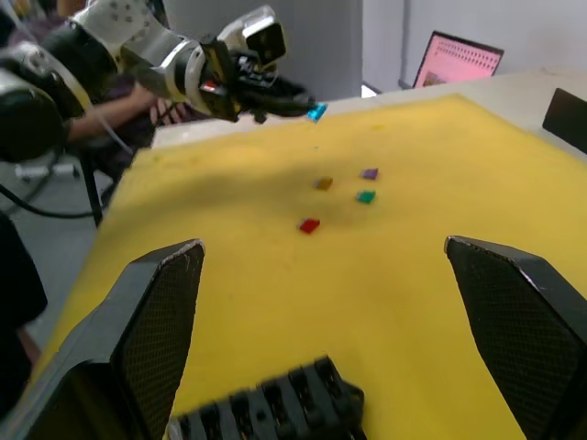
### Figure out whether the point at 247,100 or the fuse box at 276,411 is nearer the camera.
fuse box at 276,411

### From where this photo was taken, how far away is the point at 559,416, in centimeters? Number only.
6

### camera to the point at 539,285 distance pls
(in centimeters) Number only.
7

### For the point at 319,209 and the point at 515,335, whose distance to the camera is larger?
point at 319,209

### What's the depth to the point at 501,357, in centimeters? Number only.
8

